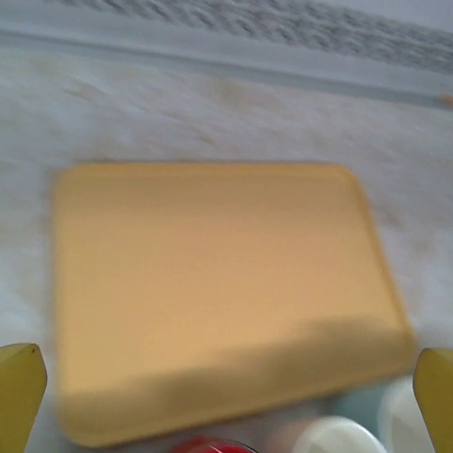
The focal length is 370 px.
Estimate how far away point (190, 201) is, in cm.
42.6
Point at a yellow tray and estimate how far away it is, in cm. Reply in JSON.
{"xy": [226, 292], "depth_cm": 39.5}
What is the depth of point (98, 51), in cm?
48.4
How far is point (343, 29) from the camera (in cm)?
53.3
